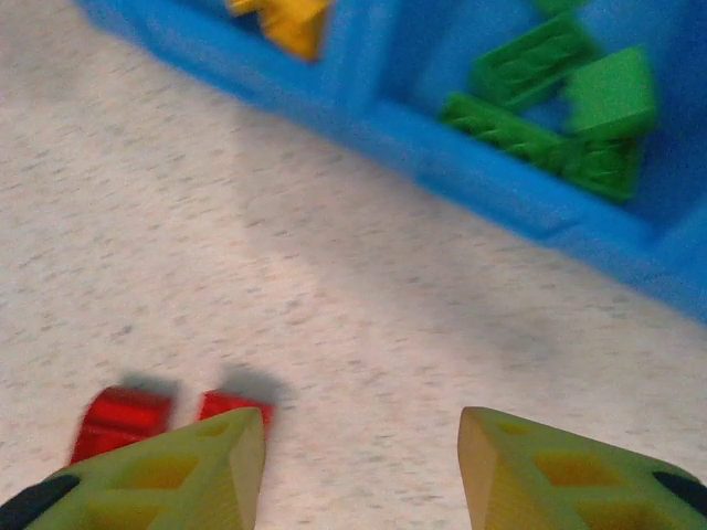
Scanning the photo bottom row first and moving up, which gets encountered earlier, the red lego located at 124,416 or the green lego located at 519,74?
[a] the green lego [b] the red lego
b

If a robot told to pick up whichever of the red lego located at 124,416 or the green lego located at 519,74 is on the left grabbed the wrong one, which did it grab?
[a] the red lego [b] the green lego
b

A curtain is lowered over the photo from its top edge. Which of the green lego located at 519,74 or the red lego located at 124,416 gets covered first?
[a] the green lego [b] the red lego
a

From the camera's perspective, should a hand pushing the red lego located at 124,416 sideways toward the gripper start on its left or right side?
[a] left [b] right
a

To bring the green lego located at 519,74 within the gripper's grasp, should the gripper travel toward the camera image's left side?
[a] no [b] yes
a

